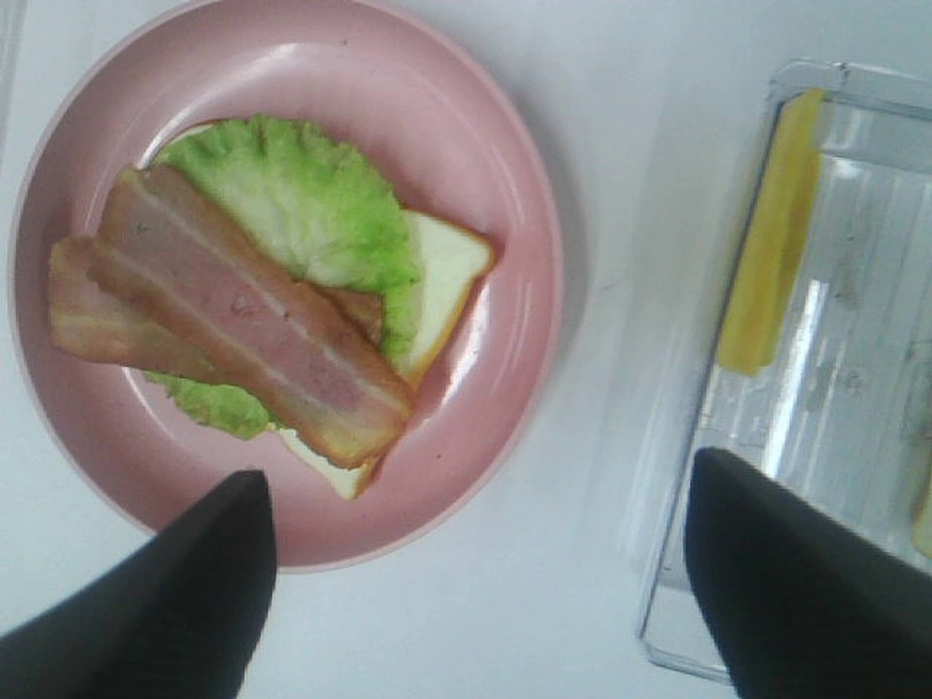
How far does the camera sit from the plate at [360, 69] (inches)? A rough figure will do.
11 inches
If you want to line up with the plate at [360, 69], is it a left or a right move?
Left
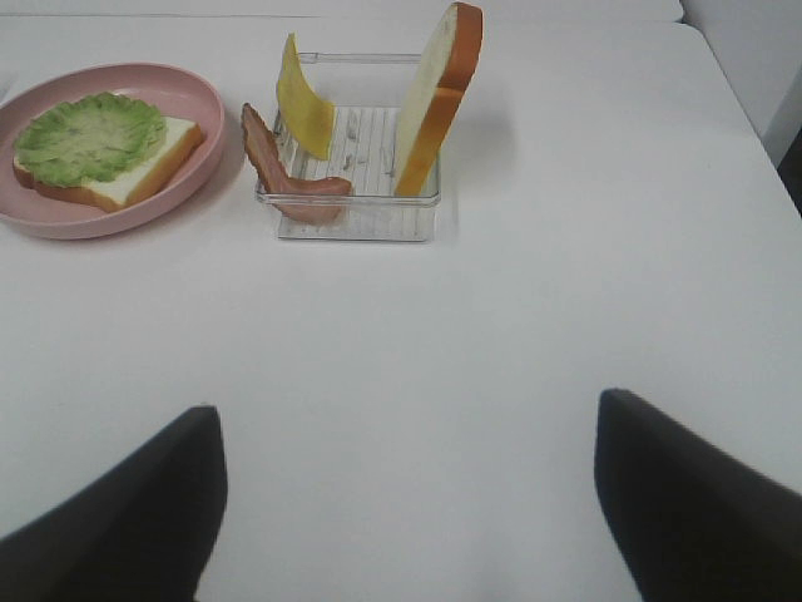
How far does the camera sit from the slice at [449, 57] (inches)? A rough figure will do.
17 inches
If you want to line up with the slice at [449, 57], is it a left or a right move?
Right
